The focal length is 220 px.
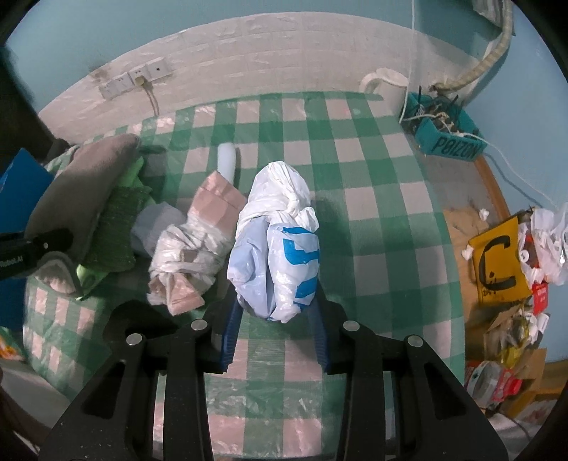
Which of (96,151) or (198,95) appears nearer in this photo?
(96,151)

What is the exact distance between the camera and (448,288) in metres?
0.144

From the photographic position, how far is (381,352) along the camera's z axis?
0.060 metres

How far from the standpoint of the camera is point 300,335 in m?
0.160

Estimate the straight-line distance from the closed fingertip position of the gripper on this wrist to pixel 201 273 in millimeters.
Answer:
61

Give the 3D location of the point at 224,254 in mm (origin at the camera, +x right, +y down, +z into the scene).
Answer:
(-40, 20, 170)

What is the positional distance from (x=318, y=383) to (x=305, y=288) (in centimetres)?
10.6

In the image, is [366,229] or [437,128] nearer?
[366,229]

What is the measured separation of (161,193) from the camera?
22.9 centimetres

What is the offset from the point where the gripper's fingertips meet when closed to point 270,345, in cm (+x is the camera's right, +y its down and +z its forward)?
(-0.5, 5.6, 2.9)

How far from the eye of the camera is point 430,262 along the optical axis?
0.159 m

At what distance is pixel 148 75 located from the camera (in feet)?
1.842

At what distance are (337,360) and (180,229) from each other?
14.2 cm

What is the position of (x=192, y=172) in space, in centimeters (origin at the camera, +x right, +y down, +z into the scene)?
(-9.6, -6.7, 23.6)

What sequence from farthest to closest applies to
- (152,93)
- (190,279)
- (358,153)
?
(152,93), (358,153), (190,279)

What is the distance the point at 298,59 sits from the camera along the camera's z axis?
1.940ft

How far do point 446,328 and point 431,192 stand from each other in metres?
0.134

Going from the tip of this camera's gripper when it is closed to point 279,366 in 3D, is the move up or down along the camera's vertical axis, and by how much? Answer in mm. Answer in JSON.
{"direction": "down", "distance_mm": 71}

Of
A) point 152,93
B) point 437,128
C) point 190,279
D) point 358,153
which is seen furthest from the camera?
point 152,93

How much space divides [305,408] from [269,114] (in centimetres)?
31.3

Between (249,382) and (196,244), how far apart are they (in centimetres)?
11.8

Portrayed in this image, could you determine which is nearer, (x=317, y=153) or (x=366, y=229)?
(x=366, y=229)

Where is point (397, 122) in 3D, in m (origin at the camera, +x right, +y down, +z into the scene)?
(0.154, -0.136, 0.221)

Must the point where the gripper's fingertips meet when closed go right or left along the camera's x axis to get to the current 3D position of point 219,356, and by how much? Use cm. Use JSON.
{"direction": "left", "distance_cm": 2.0}

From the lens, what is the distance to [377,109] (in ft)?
0.776

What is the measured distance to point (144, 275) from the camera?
19.1 cm

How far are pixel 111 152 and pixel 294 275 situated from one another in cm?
22.7
